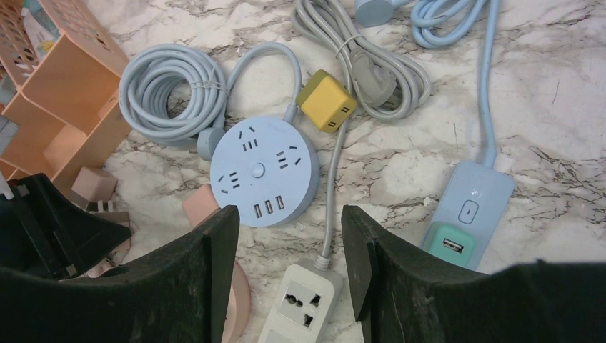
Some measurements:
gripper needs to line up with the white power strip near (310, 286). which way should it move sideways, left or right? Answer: right
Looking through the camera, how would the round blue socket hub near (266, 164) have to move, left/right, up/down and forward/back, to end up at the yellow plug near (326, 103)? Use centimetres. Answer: right by 5.7; up by 5.5; back by 1.8
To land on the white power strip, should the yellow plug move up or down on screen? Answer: down
